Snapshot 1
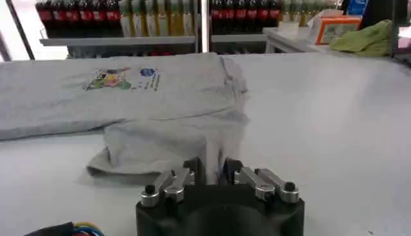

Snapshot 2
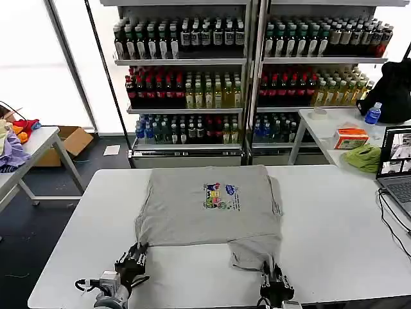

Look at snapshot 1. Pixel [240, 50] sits 1.39 m from the camera.
